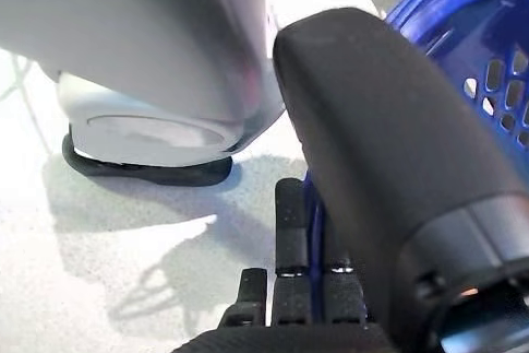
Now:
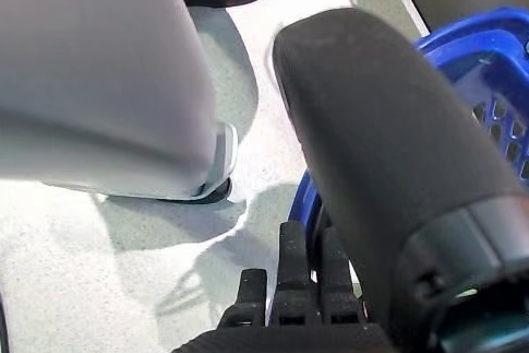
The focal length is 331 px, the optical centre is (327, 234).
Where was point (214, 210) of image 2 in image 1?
[215, 193]
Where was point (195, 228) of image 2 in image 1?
[196, 214]
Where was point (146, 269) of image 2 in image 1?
[143, 259]
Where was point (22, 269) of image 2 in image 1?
[4, 261]
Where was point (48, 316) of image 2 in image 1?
[34, 313]
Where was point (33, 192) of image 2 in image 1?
[15, 177]
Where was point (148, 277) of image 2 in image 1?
[145, 267]
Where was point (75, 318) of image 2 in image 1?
[65, 314]
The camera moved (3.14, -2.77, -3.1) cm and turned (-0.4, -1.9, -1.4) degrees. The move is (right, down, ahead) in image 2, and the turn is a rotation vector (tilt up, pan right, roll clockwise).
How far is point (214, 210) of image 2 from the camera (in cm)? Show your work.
In image 1: (215, 193)
Lens distortion: small
Corrected for the turn = (215, 193) rotated by (0.4, 1.9, 1.4) degrees = (228, 189)
Disparity in y = 189 - 210 = -21 px
Pixels from centre = 189 - 234 = -45 px
Depth = (focal length * move down - pixels from centre * move ahead) / disparity = (331 * (-2.77) - (-45) * (-3.1)) / (-21) = (-916.87 - 139.5) / (-21) = -1056.37 / (-21) = 50.3 cm
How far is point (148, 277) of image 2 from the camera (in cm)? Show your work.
In image 1: (145, 267)
Lens distortion: small
Corrected for the turn = (145, 267) rotated by (0.4, 1.9, 1.4) degrees = (158, 260)
Disparity in y = 260 - 277 = -17 px
Pixels from centre = 260 - 234 = 26 px
Depth = (focal length * move down - pixels from centre * move ahead) / disparity = (331 * (-2.77) - 26 * (-3.1)) / (-17) = (-916.87 - (-80.6)) / (-17) = -836.27 / (-17) = 49.2 cm
